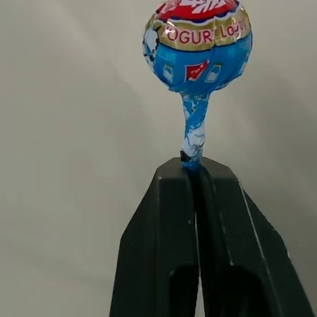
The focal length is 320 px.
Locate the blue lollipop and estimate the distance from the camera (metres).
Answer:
(197,39), 0.075 metres

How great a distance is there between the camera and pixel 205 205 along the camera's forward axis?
7.2cm

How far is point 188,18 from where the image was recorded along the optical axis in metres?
0.08

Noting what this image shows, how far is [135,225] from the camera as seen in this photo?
2.69 inches

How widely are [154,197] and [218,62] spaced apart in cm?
3.6

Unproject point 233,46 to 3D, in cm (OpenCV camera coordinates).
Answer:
(1.8, -2.7, 7.7)

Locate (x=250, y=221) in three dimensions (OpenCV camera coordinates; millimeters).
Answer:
(19, 13, 66)

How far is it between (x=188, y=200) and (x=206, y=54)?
0.04 metres

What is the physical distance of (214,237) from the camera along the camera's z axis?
65 mm

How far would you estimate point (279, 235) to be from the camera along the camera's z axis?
0.07m

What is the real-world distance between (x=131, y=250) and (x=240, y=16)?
6.2 centimetres

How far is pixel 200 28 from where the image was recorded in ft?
0.24

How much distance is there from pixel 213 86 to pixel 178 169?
23mm

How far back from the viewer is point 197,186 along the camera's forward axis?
8.0 centimetres

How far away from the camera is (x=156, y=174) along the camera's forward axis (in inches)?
3.17
